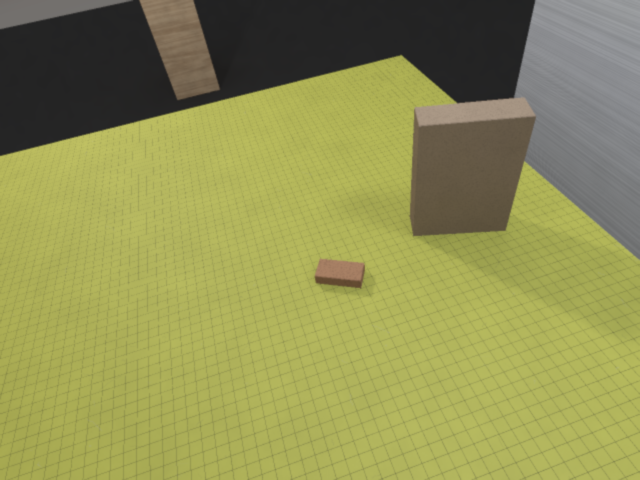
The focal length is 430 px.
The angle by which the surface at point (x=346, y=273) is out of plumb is 89°.
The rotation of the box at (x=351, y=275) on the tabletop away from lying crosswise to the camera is 13°.
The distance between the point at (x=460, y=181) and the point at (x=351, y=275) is 17.5 cm.
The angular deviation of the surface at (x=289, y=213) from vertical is 90°.
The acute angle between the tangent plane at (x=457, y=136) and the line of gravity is 0°.
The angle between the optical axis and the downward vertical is 45°.
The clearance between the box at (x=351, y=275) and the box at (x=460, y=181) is 8.8 cm.
